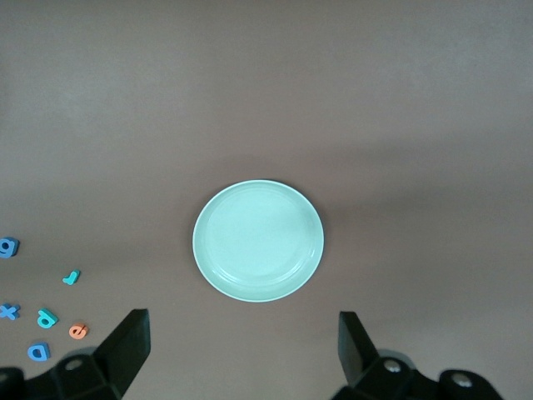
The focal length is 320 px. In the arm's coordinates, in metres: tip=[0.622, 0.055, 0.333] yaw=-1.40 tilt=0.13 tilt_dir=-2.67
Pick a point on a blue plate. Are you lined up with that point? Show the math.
Blue plate: at (258, 237)
Spot straight below the gripper: (250, 190)
Gap right in the picture: about 0.011 m
Gap up in the picture: about -0.077 m
Picture right, in the arm's axes = (cos(yaw), sin(yaw)) = (cos(-1.40), sin(-1.40)) = (0.170, -0.985)
Picture up, in the arm's axes = (-sin(yaw), cos(yaw)) = (0.985, 0.170)
Move = gap right * picture right + gap up * picture up = 0.011 * (0.170, -0.985) + (-0.077) * (0.985, 0.170) = (-0.074, -0.024) m
Goal = tip + move = (0.622, 0.055) + (-0.074, -0.024) = (0.548, 0.031) m
Distance to move = sqrt((-0.074)^2 + (-0.024)^2) = 0.078 m
Lined up (within 0.02 m)? 0.078 >= 0.02, so no
